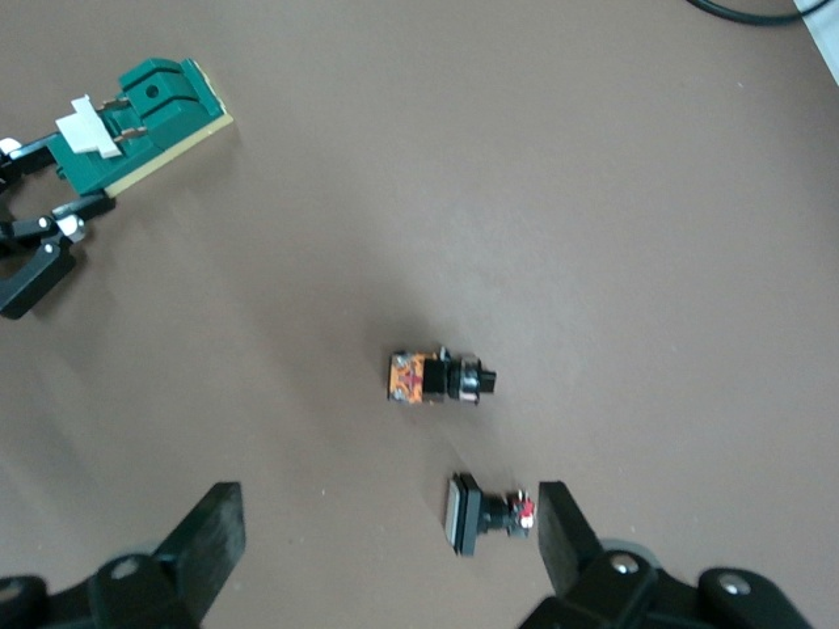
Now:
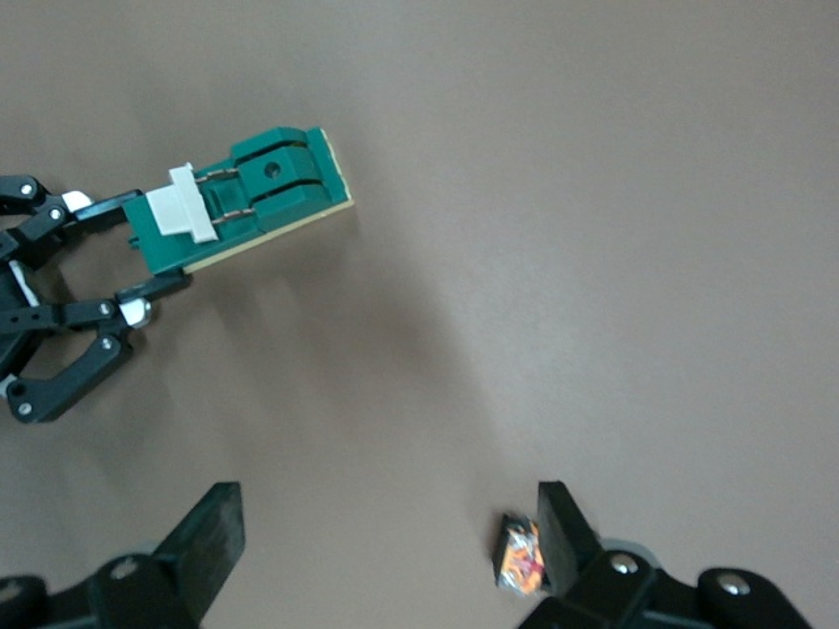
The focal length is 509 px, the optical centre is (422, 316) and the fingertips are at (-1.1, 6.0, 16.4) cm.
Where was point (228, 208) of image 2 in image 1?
[125, 128]
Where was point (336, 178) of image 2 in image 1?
[211, 97]
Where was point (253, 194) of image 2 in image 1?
[141, 112]
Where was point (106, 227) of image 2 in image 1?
[39, 167]
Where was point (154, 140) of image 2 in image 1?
[67, 94]
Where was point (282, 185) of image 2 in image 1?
[162, 101]
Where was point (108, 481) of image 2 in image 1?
[77, 376]
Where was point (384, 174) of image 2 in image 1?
[254, 93]
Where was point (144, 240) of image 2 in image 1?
[67, 167]
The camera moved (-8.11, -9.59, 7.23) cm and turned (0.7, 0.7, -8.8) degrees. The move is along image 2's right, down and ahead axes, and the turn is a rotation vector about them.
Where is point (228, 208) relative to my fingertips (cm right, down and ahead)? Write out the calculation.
Match in image 1: (125, 128)
Lens distortion: small
With the camera's turn undone = (125, 128) rotated by (-0.7, -0.7, 8.8) degrees = (150, 90)
Disparity in y = 90 - 208 = -118 px
Pixels from centre = 90 - 316 = -226 px
Depth = (focal length * move down - pixels from centre * move ahead) / disparity = (509 * (-9.59) - (-226) * 7.23) / (-118) = (-4881.31 - (-1633.98)) / (-118) = -3247.33 / (-118) = 27.5 cm
Right of the camera = (x - centre x) * depth / focal length = (228 - 422) * 27.5 / 509 = -10.5 cm
Down from the camera = (y - centre y) * depth / focal length = (208 - 316) * 27.5 / 509 = -5.8 cm
From the fingertips = (right, down, depth) - fingertips = (-10.5, -5.8, 27.5) - (-1.1, 6.0, 16.4) = (-9.4, -11.8, 11.1) cm
Between the fingers? no
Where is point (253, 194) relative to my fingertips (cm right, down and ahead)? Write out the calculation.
Match in image 1: (141, 112)
Lens distortion: small
With the camera's turn undone = (141, 112) rotated by (-0.7, -0.7, 8.8) degrees = (169, 77)
Disparity in y = 77 - 194 = -117 px
Pixels from centre = 77 - 316 = -239 px
Depth = (focal length * move down - pixels from centre * move ahead) / disparity = (509 * (-9.59) - (-239) * 7.23) / (-117) = (-4881.31 - (-1727.97)) / (-117) = -3153.34 / (-117) = 27.0 cm
Right of the camera = (x - centre x) * depth / focal length = (253 - 422) * 27.0 / 509 = -9.0 cm
Down from the camera = (y - centre y) * depth / focal length = (194 - 316) * 27.0 / 509 = -6.5 cm
From the fingertips = (right, down, depth) - fingertips = (-9.0, -6.5, 27.0) - (-1.1, 6.0, 16.4) = (-7.9, -12.5, 10.6) cm
Between the fingers? no
